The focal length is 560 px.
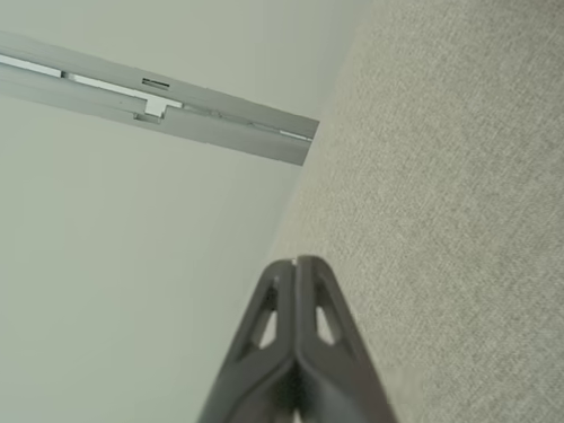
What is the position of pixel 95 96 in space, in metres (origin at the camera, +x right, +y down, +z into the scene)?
(-0.227, -0.140, 0.685)

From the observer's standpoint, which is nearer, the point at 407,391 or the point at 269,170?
the point at 407,391

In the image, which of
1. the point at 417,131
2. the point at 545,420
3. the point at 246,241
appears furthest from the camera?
the point at 246,241

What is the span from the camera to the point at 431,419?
0.706 feet

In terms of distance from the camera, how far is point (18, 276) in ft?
2.518

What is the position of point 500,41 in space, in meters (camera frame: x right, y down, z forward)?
(0.087, -0.068, 0.225)

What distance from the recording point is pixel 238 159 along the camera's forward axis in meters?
0.770

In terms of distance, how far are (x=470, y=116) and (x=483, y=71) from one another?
19mm

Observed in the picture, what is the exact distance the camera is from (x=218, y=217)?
31.83 inches

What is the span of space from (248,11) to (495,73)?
0.513 m

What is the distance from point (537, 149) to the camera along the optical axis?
7.61 inches

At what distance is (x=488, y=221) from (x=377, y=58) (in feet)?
0.551

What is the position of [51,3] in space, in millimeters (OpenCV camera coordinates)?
(-260, -235, 635)

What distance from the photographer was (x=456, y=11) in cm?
26.3

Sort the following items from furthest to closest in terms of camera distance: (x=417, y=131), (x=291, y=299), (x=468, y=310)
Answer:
1. (x=417, y=131)
2. (x=468, y=310)
3. (x=291, y=299)

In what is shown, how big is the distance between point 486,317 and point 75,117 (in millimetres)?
610

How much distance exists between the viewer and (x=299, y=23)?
0.708 metres

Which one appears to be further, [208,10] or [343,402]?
[208,10]

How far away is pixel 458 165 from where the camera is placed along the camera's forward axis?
9.16 inches

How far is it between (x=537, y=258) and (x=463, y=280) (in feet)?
0.117

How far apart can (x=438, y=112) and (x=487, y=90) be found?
34mm

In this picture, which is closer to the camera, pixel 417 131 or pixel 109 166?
pixel 417 131

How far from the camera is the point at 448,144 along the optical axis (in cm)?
24.3
